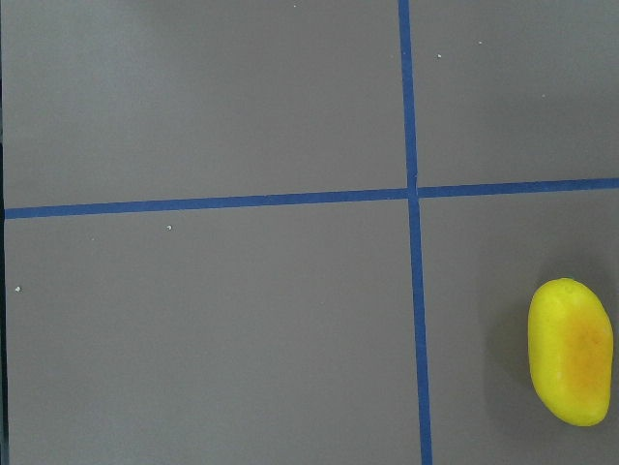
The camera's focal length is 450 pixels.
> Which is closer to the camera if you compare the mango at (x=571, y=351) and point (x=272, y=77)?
The mango at (x=571, y=351)
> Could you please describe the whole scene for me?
A smooth, elongated yellow object that looks like a mango rests on a flat grey surface. Blue lines cross on the surface and divide it into sections, and a few tiny pale specks are scattered about. The rest of the surface is empty.
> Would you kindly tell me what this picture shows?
The picture shows a yellow, mango-like object lying on a grey surface marked with crossing blue lines.
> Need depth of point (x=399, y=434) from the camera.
Approx. 41.4 cm
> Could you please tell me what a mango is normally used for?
Eating as a fruit.
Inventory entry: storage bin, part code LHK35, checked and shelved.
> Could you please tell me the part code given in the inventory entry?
The part code in the entry is LHK35.
